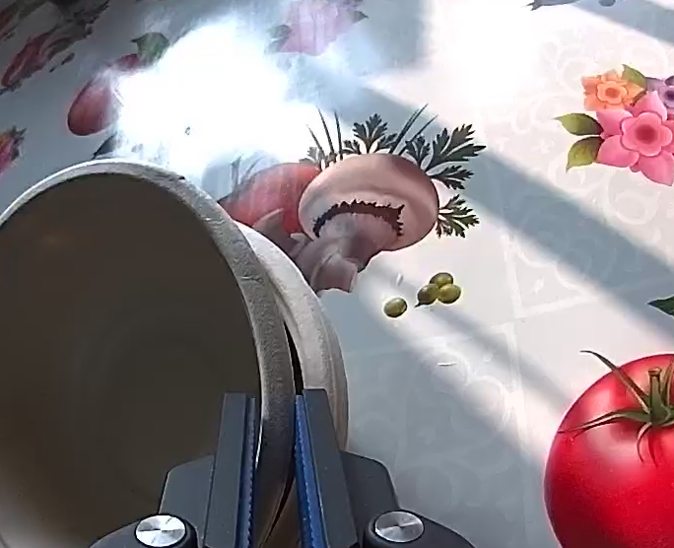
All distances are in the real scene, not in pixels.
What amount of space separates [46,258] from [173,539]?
0.132 metres

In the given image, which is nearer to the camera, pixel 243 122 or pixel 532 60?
pixel 532 60

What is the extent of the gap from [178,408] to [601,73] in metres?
0.200

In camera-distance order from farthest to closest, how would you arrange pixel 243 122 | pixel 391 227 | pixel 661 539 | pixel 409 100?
pixel 243 122
pixel 409 100
pixel 391 227
pixel 661 539

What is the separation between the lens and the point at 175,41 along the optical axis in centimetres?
35.1

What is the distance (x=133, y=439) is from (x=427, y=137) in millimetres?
156

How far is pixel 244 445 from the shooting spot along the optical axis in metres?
0.103

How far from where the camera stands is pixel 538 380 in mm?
173

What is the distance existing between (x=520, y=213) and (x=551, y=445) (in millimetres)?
80

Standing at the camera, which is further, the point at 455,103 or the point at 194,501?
the point at 455,103

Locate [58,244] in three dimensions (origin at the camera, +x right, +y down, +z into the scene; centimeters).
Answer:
(-8.8, -0.9, 17.8)

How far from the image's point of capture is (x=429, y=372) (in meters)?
0.188

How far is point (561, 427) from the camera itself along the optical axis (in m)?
0.163

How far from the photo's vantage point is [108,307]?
0.189 metres

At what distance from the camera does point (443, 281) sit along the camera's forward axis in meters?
0.201

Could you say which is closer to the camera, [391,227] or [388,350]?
[388,350]

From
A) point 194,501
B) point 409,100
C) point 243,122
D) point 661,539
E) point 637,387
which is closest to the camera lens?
point 194,501

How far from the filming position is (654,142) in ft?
0.632

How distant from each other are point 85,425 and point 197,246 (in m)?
0.078

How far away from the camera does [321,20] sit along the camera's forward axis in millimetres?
301

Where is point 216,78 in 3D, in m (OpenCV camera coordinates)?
(-0.064, -0.106, 0.312)

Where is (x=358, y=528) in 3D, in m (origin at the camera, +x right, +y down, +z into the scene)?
(0.004, 0.037, 0.083)

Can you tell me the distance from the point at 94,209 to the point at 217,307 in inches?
1.88
